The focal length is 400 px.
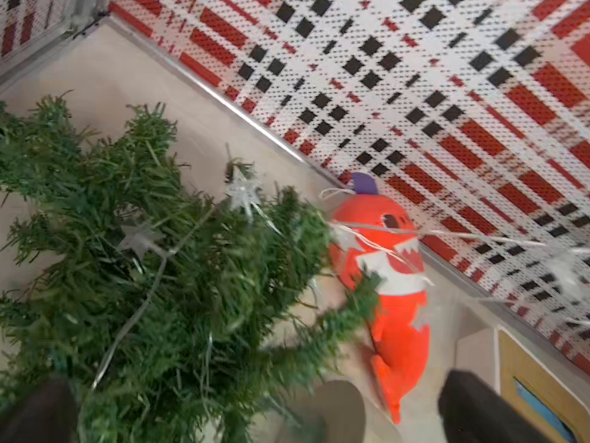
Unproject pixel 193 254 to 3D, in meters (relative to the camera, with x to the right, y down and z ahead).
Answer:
(-0.059, 0.017, 0.231)

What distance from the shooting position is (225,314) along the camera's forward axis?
0.212 meters

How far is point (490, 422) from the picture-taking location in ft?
0.283

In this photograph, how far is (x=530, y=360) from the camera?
0.572m

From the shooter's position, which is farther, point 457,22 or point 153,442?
point 457,22

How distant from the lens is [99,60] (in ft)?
1.443

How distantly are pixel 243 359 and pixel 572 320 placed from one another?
76.0 centimetres

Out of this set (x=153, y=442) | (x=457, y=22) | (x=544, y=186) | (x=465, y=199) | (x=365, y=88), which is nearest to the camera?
(x=153, y=442)

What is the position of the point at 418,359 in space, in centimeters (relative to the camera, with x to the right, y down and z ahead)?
(12.9, 13.4, 47.0)

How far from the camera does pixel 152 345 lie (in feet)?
0.678

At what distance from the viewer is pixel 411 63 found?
505 millimetres

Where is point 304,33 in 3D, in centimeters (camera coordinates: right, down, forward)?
(1.1, -22.8, 49.8)

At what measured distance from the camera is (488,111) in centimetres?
53.6

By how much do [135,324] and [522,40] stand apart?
19.17 inches

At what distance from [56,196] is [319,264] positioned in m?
0.157

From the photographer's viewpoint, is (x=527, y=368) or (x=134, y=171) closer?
(x=134, y=171)

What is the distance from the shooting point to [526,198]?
0.623 m

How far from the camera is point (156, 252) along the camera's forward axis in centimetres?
22.3

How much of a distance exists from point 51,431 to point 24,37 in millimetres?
502

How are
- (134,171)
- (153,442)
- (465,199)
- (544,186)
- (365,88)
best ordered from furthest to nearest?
1. (465,199)
2. (544,186)
3. (365,88)
4. (134,171)
5. (153,442)

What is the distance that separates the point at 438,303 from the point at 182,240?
48.1cm

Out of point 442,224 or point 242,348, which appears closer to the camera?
point 242,348

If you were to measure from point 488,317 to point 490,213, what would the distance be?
5.89 inches
